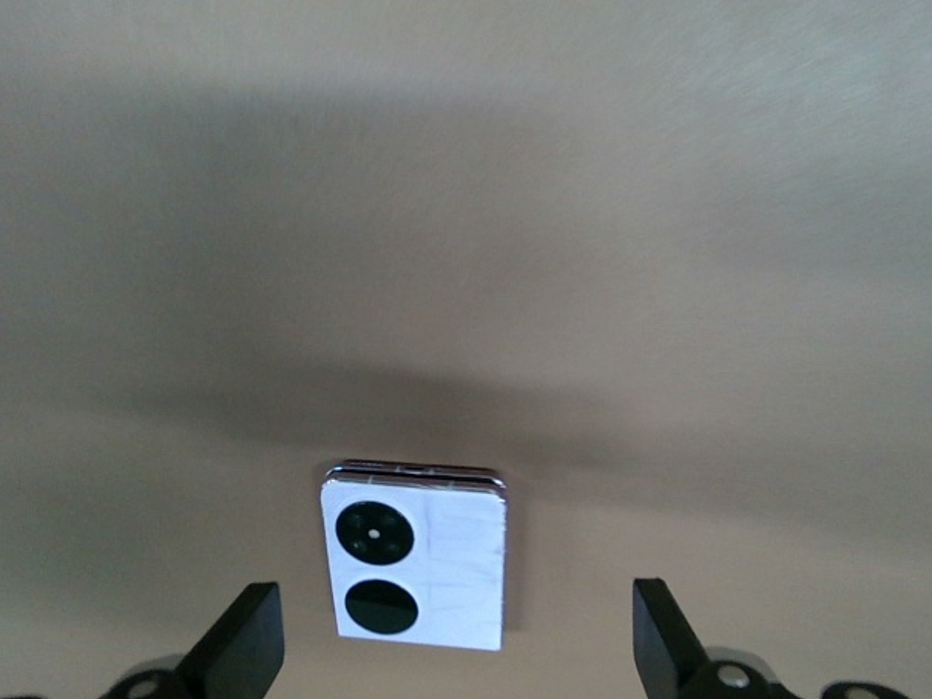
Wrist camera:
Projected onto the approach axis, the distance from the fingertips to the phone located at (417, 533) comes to 7 centimetres.
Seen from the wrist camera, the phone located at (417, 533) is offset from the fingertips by 2 centimetres left.
